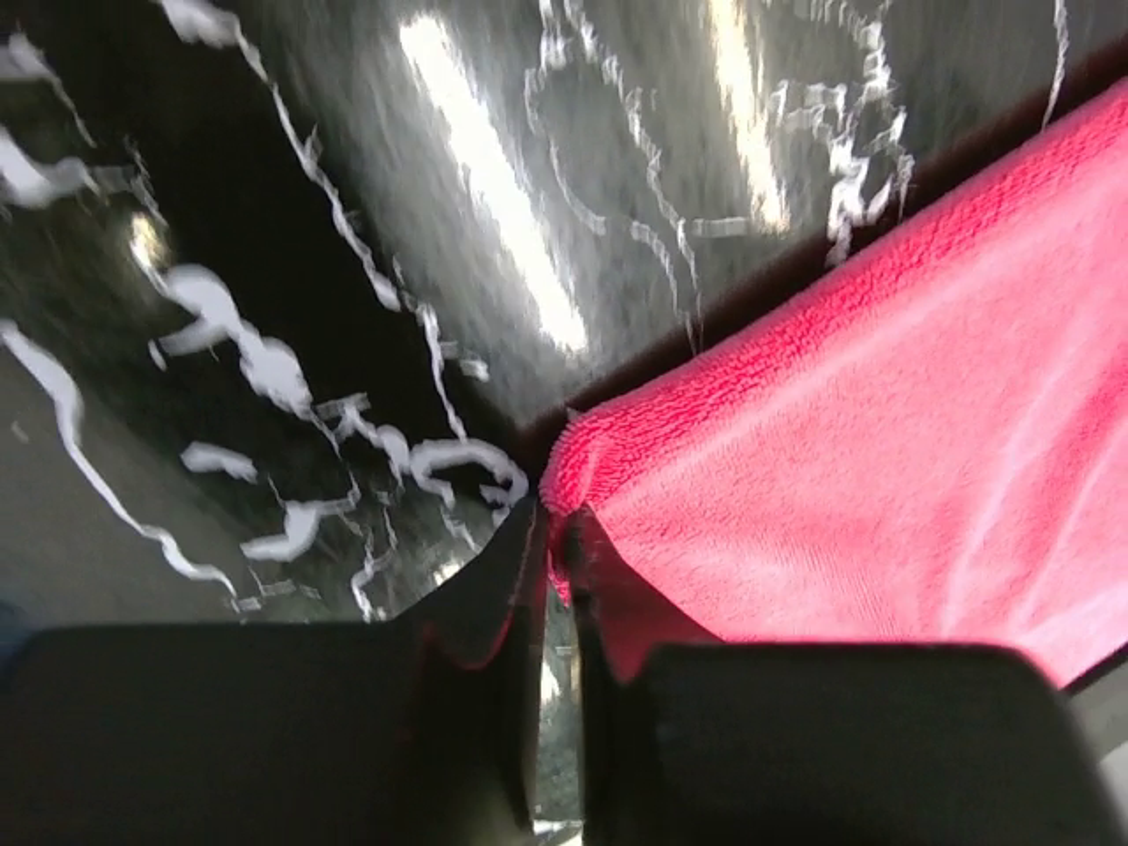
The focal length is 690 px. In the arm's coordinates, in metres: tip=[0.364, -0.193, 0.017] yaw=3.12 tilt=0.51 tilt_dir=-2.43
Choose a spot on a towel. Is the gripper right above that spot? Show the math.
Towel: at (890, 462)
Spot straight below the gripper: (550, 506)
Gap right in the image ≈ 0.091 m
Gap up in the image ≈ -0.005 m, after correcting for the viewing angle (in raw pixels, the point is above the landing spot)
Image right, in the arm's axes = (cos(yaw), sin(yaw)) = (cos(3.12), sin(3.12)) = (-1.000, 0.022)
Image up, in the arm's axes = (-sin(yaw), cos(yaw)) = (-0.022, -1.000)
Move = gap right × image right + gap up × image up = 0.091 × (-1.000, 0.022) + (-0.005) × (-0.022, -1.000) = (-0.091, 0.007) m
New position = tip + move = (0.364, -0.193) + (-0.091, 0.007) = (0.273, -0.186) m
Length of the move = √((-0.091)² + 0.007²) = 0.091 m
Lined up (within 0.02 m)? 0.091 ≥ 0.02, so no
